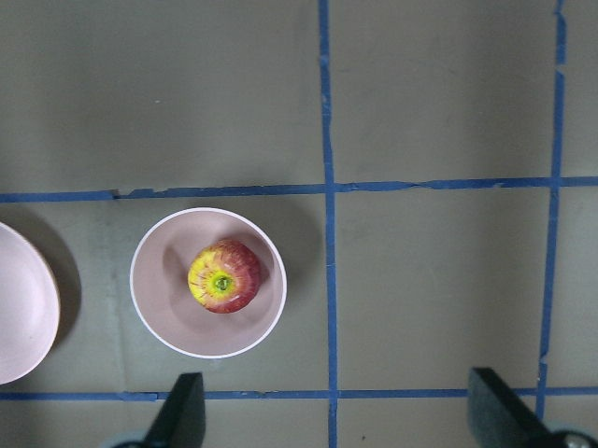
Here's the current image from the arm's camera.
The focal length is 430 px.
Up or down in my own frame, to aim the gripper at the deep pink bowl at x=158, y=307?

In the gripper frame, the vertical direction toward the deep pink bowl at x=158, y=307 is down.

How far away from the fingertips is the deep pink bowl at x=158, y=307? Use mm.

Around 322 millimetres to the deep pink bowl at x=158, y=307.

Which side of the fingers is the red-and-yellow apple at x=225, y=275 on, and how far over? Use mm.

Roughly 86 millimetres left for the red-and-yellow apple at x=225, y=275.

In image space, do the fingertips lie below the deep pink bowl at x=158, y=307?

Yes.

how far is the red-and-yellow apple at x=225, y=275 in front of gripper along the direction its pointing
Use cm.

It's 25.7 centimetres.

